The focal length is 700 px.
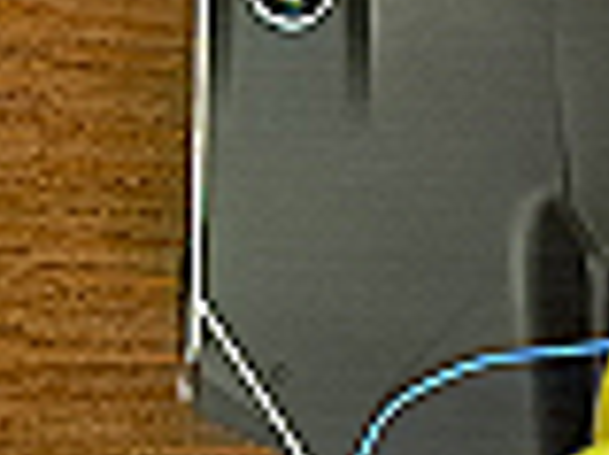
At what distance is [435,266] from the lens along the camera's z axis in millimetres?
425

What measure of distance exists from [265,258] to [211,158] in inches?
2.72

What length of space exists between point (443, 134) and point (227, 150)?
13.4cm

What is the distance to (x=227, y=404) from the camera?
1.402 feet

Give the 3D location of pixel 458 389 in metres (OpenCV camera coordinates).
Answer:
(0.093, 0.098, 0.416)

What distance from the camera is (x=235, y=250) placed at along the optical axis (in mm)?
429

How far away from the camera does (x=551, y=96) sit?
1.446 ft

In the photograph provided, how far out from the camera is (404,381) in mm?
417

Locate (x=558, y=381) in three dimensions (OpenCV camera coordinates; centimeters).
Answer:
(15.6, 9.6, 41.6)

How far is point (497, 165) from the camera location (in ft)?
1.423

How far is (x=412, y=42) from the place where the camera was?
0.446 metres

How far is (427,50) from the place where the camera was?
44.6 centimetres

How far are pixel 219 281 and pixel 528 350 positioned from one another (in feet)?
0.624

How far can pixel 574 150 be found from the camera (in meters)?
0.469

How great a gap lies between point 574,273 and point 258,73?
23.4cm

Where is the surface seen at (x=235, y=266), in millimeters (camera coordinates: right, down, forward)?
(-39, 23, 428)

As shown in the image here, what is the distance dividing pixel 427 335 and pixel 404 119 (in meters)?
0.136

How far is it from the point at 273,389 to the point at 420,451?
0.306ft
